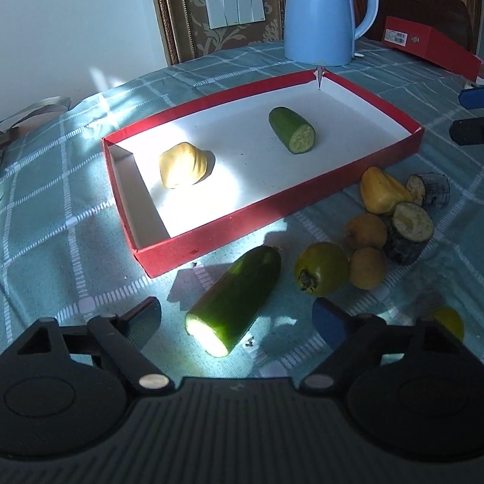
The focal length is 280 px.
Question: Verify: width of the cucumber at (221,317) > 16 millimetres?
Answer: yes

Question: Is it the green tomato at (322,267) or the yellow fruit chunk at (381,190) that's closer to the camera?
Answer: the green tomato

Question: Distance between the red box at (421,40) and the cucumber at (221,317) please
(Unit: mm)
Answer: 776 millimetres

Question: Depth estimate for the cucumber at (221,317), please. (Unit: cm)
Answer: 14.5 centimetres

